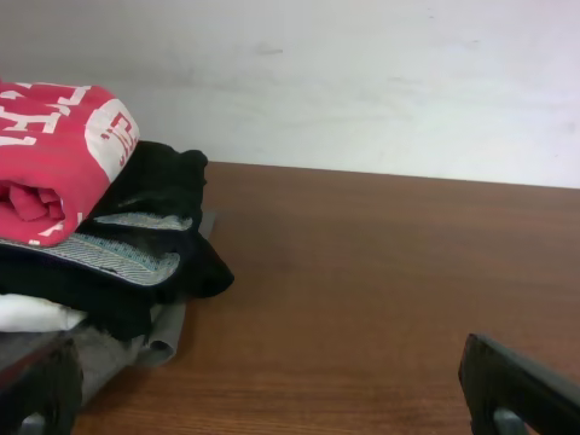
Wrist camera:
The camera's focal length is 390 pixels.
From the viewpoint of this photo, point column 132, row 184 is twenty-nine centimetres away.
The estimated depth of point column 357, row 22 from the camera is fifty-two centimetres.
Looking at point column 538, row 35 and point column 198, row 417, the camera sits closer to point column 198, row 417.
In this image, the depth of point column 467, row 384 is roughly ten centimetres.
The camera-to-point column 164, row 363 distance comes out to twenty-nine centimetres.
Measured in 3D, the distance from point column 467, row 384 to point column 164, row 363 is twenty-four centimetres.
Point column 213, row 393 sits twenty-seven centimetres from the camera.
